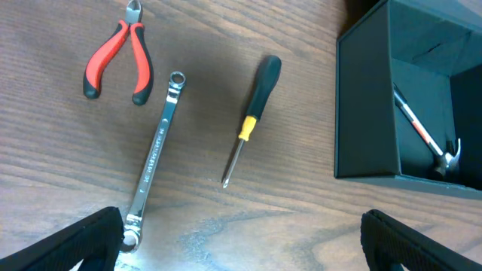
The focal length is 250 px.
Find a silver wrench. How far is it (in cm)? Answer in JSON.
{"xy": [132, 226], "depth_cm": 20.3}
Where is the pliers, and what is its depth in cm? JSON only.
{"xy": [104, 55], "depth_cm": 22.1}
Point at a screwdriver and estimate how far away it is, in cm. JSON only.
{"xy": [266, 77], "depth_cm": 25.7}
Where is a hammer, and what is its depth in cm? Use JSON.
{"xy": [447, 160], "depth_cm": 31.1}
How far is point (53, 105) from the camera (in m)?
0.209
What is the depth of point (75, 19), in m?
0.230
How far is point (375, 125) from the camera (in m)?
0.231
